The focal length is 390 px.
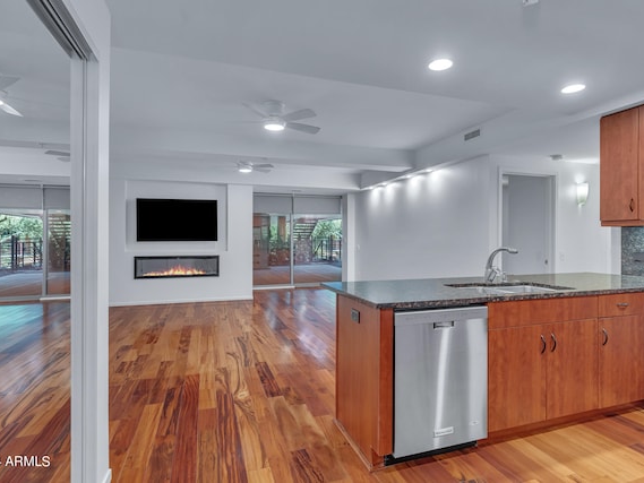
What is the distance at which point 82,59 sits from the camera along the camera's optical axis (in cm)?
181

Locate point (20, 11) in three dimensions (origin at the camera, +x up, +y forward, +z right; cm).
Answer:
(80, 140, -105)

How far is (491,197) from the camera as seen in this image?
4651 millimetres

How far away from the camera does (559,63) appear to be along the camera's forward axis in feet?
8.04

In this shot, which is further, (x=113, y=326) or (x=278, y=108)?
(x=113, y=326)

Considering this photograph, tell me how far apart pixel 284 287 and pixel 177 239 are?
2.83m

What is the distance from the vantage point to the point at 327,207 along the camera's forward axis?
9851 millimetres

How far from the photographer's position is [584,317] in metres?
2.55

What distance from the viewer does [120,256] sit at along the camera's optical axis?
7.19 m

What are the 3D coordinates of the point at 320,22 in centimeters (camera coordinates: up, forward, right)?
(114, 203, 0)

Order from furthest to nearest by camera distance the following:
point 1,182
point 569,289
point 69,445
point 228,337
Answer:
point 228,337 → point 569,289 → point 69,445 → point 1,182

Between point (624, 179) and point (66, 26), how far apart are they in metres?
3.92

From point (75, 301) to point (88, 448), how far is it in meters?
0.67

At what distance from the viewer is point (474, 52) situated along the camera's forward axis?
7.64ft

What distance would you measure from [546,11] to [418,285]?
173 cm

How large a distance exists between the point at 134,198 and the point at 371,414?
261 inches

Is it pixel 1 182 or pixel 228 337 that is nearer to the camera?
pixel 1 182

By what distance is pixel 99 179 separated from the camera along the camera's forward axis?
1.86 metres

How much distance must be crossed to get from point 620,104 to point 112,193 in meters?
7.24

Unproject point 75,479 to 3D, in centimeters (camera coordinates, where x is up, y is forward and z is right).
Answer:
(-106, 178, -109)

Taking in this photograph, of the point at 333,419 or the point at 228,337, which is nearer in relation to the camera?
the point at 333,419

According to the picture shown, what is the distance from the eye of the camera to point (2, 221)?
1.44m

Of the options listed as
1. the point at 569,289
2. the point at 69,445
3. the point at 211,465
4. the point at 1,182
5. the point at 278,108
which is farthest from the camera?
the point at 278,108
